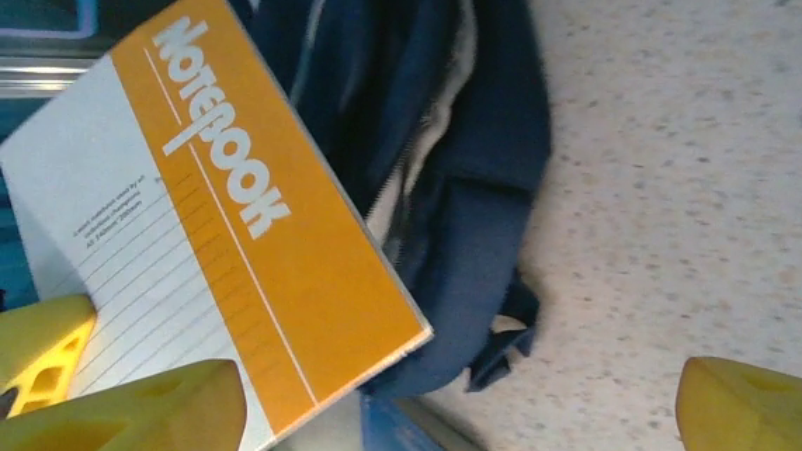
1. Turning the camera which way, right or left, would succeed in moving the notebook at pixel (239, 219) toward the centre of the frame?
left
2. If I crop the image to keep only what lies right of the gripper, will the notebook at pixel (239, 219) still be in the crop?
no
